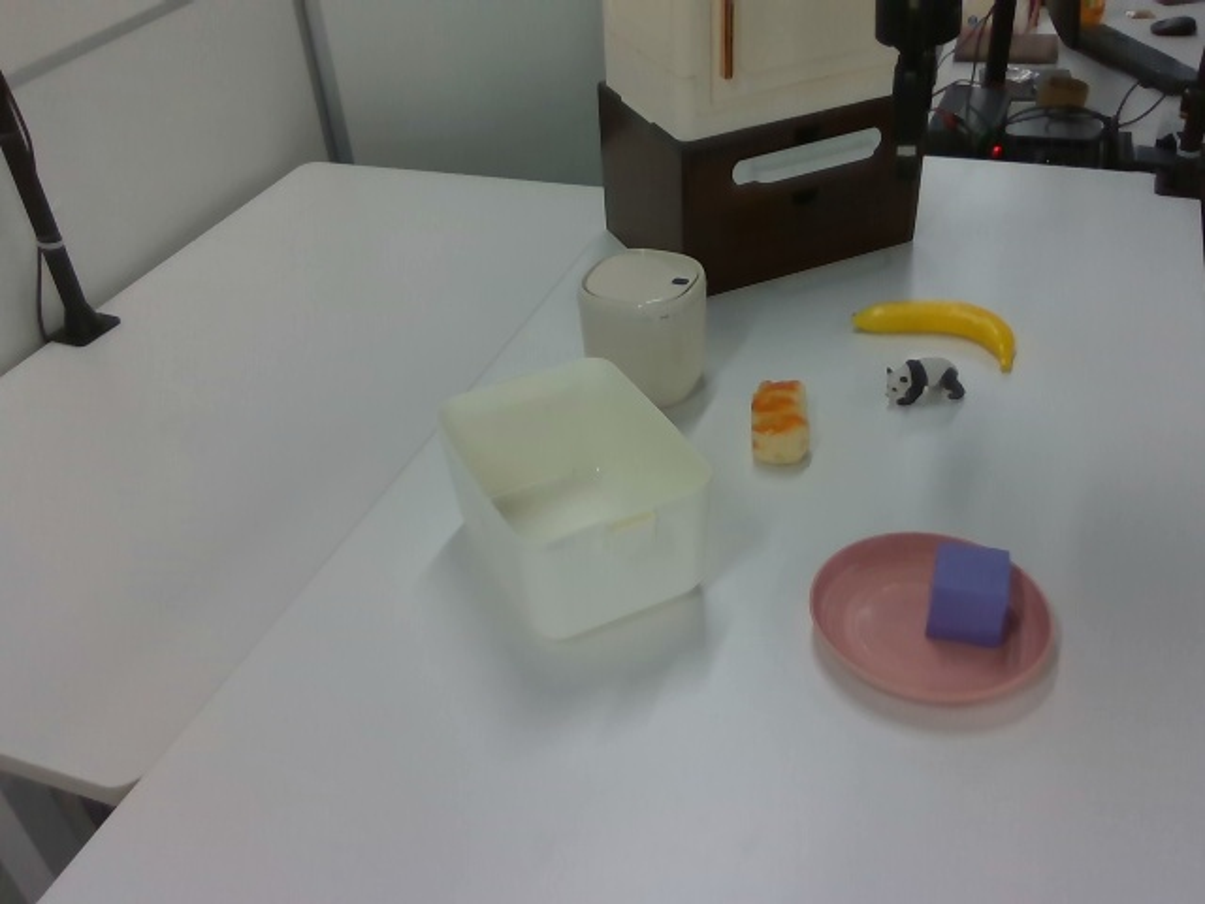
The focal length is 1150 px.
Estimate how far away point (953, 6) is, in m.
0.99
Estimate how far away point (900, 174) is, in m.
1.06
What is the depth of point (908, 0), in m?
0.98
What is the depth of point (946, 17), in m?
0.99
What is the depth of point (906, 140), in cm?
101.6
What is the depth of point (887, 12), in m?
1.00
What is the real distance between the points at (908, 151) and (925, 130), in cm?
9.8
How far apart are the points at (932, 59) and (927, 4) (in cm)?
7.7
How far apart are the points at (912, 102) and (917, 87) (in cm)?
1.6
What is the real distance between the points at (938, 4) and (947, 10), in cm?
1.2
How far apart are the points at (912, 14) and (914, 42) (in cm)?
2.4
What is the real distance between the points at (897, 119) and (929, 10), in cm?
9.2
